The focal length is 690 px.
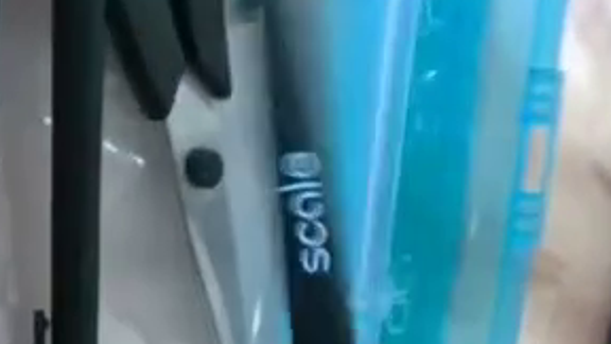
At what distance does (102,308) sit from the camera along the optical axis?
0.169 meters

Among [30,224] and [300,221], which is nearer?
[300,221]

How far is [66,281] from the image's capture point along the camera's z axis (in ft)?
0.495

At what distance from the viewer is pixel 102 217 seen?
0.167 m

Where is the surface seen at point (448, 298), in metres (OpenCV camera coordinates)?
(0.066, 0.059, 0.319)

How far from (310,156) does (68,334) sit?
0.081 meters

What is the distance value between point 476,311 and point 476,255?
27 millimetres

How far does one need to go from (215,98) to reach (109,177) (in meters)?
0.036

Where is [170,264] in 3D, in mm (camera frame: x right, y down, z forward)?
(-37, 25, 186)

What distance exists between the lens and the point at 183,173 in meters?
0.182

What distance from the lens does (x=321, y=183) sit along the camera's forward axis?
4.18 inches

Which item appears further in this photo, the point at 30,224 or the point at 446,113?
the point at 446,113

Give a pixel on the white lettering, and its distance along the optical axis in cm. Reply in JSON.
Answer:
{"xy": [312, 230], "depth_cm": 10.3}

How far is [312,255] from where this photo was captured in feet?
0.335

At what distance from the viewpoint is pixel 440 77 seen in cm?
30.0

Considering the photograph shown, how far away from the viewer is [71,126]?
0.148m

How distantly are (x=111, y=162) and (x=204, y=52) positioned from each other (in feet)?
0.119
